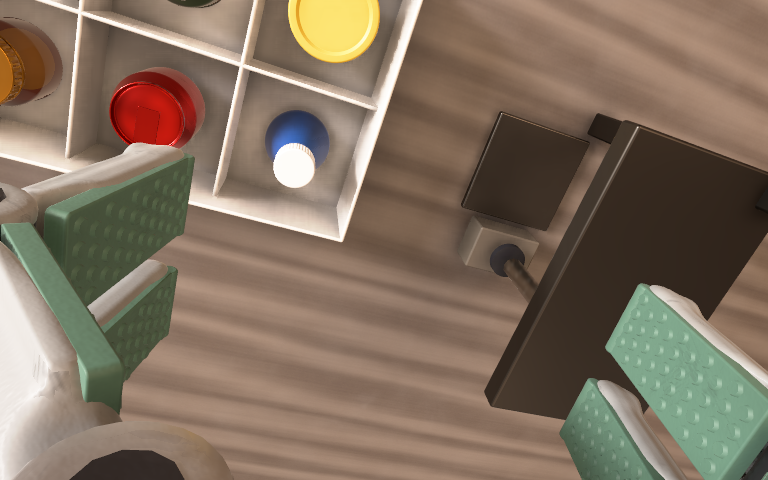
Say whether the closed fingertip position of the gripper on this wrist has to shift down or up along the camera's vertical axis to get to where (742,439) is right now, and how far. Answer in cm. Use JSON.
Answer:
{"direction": "down", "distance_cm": 1.7}

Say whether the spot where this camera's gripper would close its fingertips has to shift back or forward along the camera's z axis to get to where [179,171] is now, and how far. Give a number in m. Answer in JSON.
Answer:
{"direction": "back", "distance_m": 0.022}

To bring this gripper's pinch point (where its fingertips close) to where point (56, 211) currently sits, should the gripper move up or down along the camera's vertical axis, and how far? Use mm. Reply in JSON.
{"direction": "up", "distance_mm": 22}

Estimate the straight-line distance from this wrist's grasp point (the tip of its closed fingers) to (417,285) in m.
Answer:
0.35

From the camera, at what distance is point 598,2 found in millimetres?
391

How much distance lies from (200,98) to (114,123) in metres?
0.06

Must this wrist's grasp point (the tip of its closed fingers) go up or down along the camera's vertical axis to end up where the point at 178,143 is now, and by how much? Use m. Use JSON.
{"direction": "up", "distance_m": 0.085}

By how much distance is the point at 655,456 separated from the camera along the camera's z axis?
4.26 inches

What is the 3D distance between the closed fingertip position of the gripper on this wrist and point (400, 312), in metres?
0.37

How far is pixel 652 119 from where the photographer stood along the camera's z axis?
1.439 feet

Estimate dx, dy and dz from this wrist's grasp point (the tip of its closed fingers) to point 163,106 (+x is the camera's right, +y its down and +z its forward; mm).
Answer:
(-150, -106, 197)

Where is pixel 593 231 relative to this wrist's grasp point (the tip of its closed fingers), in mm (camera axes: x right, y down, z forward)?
(109, -22, 135)

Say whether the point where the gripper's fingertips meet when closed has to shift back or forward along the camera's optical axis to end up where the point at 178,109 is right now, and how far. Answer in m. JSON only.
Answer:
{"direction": "forward", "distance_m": 0.200}

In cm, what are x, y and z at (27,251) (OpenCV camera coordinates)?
(-4.4, 0.1, 6.1)

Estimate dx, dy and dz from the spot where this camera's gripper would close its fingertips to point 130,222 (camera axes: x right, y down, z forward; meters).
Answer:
(-0.051, -0.021, -0.036)

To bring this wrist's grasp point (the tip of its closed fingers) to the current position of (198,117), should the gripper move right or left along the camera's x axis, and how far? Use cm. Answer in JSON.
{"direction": "left", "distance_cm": 13.6}

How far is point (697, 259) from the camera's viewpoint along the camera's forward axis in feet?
0.92

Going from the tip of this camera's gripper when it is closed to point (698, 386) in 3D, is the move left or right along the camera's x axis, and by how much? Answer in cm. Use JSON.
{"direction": "right", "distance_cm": 5.9}

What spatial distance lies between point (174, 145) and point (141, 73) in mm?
50

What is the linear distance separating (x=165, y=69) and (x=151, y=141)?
56 millimetres
